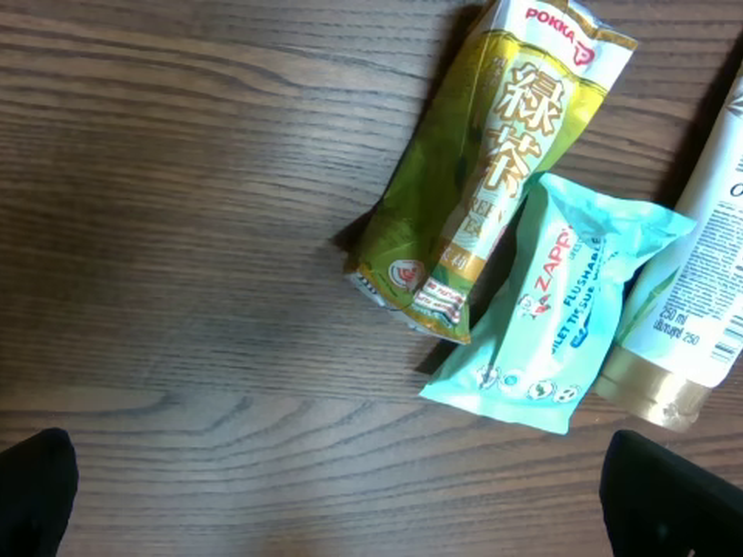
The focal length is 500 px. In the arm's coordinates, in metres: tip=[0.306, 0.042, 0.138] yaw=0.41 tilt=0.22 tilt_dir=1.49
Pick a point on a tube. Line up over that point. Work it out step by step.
Tube: at (711, 280)
Spot straight below the gripper: (295, 269)
Error right in the picture ≈ 0.178 m
Error up in the picture ≈ 0.002 m
Picture right, in the arm's axes = (cos(yaw), sin(yaw)) = (cos(0.41), sin(0.41)) = (0.917, 0.399)
Picture up, in the arm's axes = (-sin(yaw), cos(yaw)) = (-0.399, 0.917)
Move = error right × picture right + error up × picture up = 0.178 × (0.917, 0.399) + 0.002 × (-0.399, 0.917) = (0.162, 0.073) m
Goal = tip + move = (0.306, 0.042) + (0.162, 0.073) = (0.468, 0.115) m
Length of the move = √(0.162² + 0.073²) = 0.178 m
Lined up to begin with (within 0.02 m)? 0.178 ≥ 0.02, so no
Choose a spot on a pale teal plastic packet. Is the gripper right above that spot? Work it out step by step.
Pale teal plastic packet: at (516, 378)
Spot straight below the gripper: (295, 269)
Error right in the picture ≈ 0.100 m
Error up in the picture ≈ -0.046 m
Picture right, in the arm's axes = (cos(yaw), sin(yaw)) = (cos(0.41), sin(0.41)) = (0.917, 0.399)
Picture up, in the arm's axes = (-sin(yaw), cos(yaw)) = (-0.399, 0.917)
Move = error right × picture right + error up × picture up = 0.100 × (0.917, 0.399) + (-0.046) × (-0.399, 0.917) = (0.110, -0.002) m
Goal = tip + move = (0.306, 0.042) + (0.110, -0.002) = (0.416, 0.040) m
Length of the move = √(0.110² + (-0.002)²) = 0.110 m
Lined up (within 0.02 m)? 0.110 ≥ 0.02, so no
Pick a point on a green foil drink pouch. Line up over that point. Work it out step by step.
Green foil drink pouch: at (539, 62)
Spot straight below the gripper: (295, 269)
Error right in the picture ≈ 0.082 m
Error up in the picture ≈ 0.085 m
Picture right, in the arm's axes = (cos(yaw), sin(yaw)) = (cos(0.41), sin(0.41)) = (0.917, 0.399)
Picture up, in the arm's axes = (-sin(yaw), cos(yaw)) = (-0.399, 0.917)
Move = error right × picture right + error up × picture up = 0.082 × (0.917, 0.399) + 0.085 × (-0.399, 0.917) = (0.041, 0.111) m
Goal = tip + move = (0.306, 0.042) + (0.041, 0.111) = (0.347, 0.153) m
Length of the move = √(0.041² + 0.111²) = 0.118 m
Lined up to begin with (within 0.02 m)? 0.118 ≥ 0.02, so no
